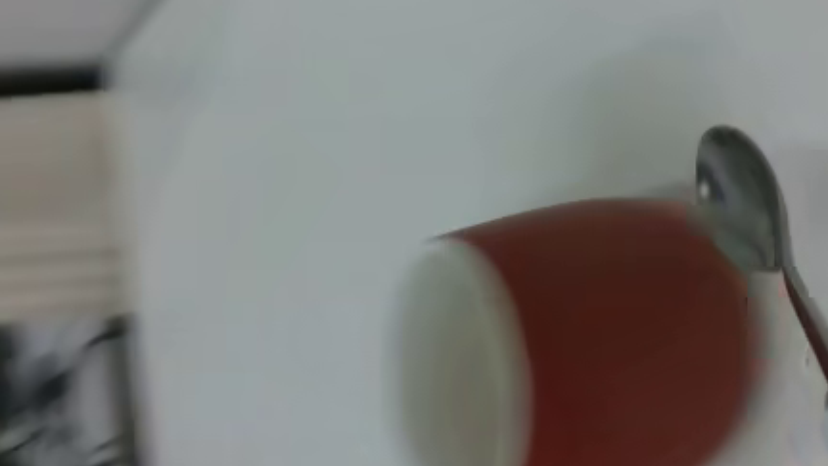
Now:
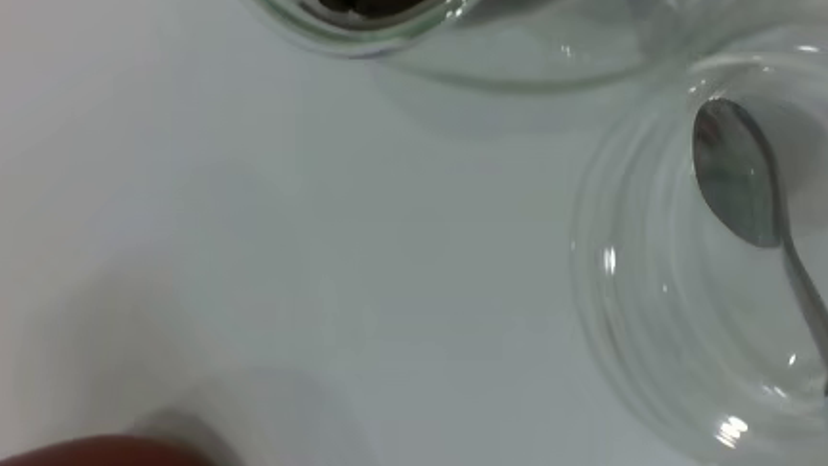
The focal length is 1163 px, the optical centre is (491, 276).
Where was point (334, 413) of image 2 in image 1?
out of view
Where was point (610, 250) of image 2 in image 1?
out of view
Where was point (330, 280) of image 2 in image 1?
out of view
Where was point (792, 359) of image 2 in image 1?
out of view
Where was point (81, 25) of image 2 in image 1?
out of view
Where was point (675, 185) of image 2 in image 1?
out of view
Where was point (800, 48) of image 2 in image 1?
out of view
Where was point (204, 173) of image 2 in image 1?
out of view
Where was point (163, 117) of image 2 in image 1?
out of view
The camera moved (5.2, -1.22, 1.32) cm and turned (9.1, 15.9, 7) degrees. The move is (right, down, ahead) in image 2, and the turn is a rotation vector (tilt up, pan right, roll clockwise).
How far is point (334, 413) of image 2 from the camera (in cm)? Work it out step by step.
In image 1: out of view, so can't triangulate
Depth by eye ≈ 31.1 cm
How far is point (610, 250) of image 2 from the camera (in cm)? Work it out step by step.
In image 1: out of view, so can't triangulate
Depth by eye ≈ 24.9 cm
